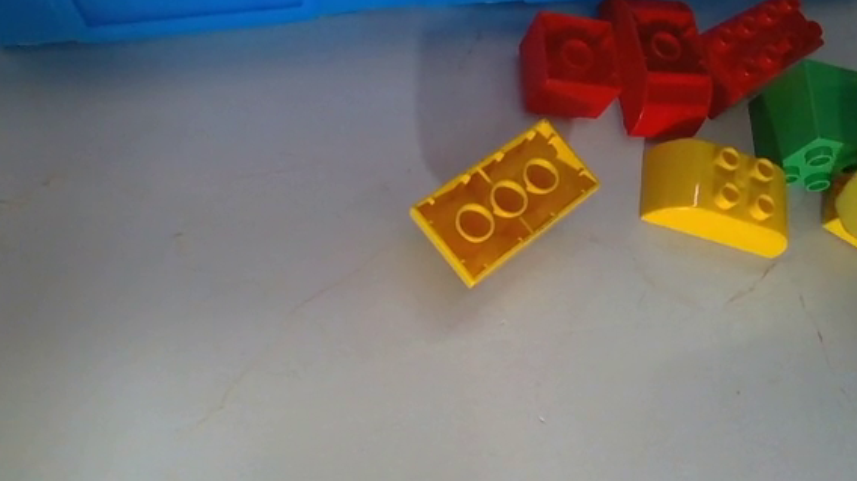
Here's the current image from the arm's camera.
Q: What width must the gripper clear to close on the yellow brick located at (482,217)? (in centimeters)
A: 3.1 cm
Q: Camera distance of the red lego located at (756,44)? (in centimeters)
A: 25.2 cm
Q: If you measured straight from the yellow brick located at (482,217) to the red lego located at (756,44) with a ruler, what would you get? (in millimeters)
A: 160 mm
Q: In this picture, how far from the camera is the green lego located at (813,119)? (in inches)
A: 9.2 in
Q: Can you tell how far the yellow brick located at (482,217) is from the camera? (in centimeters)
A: 19.5 cm
